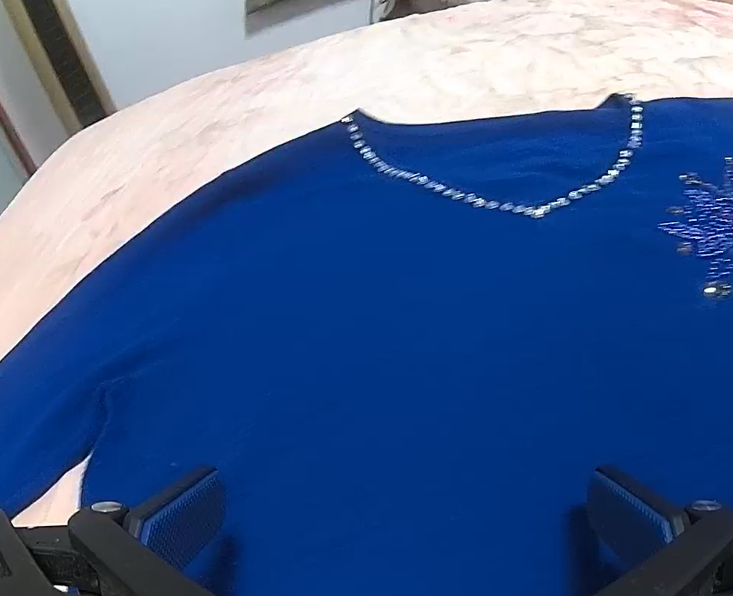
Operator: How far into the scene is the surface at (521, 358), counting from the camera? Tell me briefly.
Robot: 19.9 cm from the camera.
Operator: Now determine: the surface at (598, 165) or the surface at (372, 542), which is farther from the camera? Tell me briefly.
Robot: The surface at (598, 165) is further.
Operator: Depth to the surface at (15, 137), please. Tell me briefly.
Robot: It's roughly 130.8 cm from the lens.
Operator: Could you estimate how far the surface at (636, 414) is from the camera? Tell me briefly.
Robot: 16.8 cm.
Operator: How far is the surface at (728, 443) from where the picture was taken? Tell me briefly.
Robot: The surface at (728, 443) sits about 14.8 cm away.
